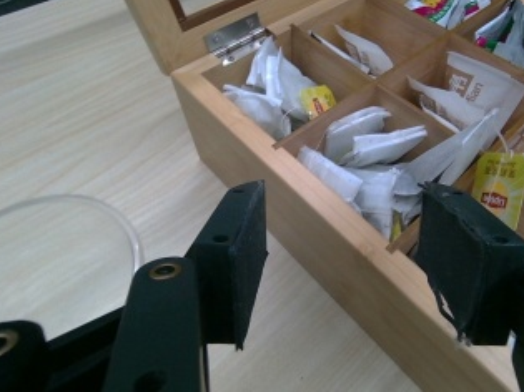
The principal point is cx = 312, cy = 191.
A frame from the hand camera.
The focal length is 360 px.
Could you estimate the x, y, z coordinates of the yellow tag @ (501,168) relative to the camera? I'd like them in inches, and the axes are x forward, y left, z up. (5.8, -3.1, 0.4)
